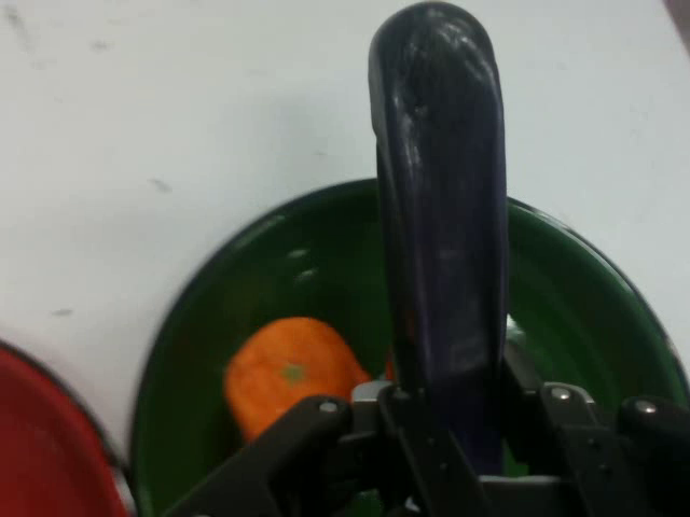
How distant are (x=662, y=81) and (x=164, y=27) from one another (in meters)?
0.269

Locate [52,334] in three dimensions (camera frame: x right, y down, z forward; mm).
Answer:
(-136, 36, 305)

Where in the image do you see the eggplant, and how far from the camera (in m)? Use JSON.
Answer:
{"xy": [442, 215], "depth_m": 0.152}

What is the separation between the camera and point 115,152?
338mm

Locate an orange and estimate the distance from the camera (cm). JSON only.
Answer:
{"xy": [291, 377], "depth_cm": 24.4}

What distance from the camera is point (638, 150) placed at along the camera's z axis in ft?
1.077

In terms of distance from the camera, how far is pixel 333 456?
0.130 meters

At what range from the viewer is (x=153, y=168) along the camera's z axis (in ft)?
1.099

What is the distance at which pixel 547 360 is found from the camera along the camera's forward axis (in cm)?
28.9

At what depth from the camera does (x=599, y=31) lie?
1.172 feet

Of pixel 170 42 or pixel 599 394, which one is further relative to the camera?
pixel 170 42

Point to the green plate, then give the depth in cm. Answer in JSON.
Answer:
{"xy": [582, 312], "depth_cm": 28.4}

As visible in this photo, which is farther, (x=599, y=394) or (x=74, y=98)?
(x=74, y=98)

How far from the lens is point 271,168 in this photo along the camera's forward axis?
1.093 feet

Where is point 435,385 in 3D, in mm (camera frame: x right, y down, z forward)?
(22, 32, 162)

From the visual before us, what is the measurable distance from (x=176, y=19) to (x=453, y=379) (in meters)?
0.288

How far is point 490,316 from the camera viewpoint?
161 millimetres

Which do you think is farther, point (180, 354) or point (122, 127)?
point (122, 127)

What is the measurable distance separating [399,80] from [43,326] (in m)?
0.233

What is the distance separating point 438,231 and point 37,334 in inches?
8.97
